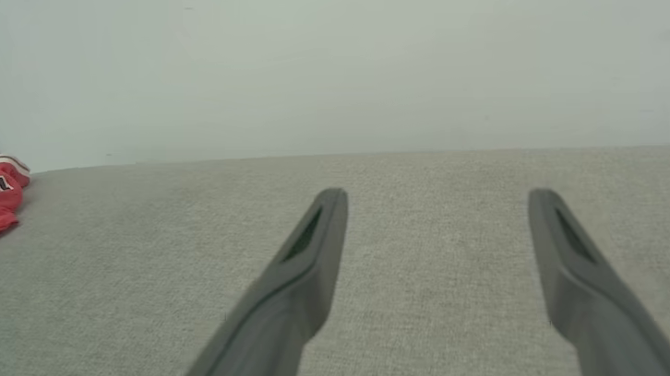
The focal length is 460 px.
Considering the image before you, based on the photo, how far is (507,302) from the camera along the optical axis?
0.250m

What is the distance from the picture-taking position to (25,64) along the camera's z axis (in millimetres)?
854

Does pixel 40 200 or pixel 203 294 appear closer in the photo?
pixel 203 294

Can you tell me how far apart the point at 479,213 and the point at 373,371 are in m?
0.152

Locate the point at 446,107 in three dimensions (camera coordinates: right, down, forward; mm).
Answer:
(155, -114, 614)

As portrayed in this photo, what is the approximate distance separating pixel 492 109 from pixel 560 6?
6.13 inches

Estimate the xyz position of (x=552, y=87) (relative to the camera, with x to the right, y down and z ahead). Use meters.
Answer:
(0.284, -0.134, 0.547)

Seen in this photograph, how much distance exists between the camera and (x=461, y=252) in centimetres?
29.8

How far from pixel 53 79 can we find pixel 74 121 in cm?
7.5

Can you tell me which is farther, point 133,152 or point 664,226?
point 133,152

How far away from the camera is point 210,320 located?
30.5 cm

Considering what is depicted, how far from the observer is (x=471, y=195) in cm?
36.2

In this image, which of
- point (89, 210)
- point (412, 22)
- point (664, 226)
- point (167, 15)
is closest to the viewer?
point (664, 226)

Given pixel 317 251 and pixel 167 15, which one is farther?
pixel 167 15

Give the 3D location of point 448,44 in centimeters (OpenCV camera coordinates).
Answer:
(14.7, -19.0, 57.3)

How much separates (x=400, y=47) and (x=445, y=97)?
91 millimetres

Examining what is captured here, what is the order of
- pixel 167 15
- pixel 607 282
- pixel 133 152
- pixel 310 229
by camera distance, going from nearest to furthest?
pixel 607 282, pixel 310 229, pixel 167 15, pixel 133 152

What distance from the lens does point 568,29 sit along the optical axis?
1.670 feet

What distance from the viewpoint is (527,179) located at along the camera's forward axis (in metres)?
0.367

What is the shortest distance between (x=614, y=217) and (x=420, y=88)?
37.0 centimetres

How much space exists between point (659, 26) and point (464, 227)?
0.397m

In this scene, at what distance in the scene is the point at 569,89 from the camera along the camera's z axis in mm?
540

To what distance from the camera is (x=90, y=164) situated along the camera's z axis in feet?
3.041
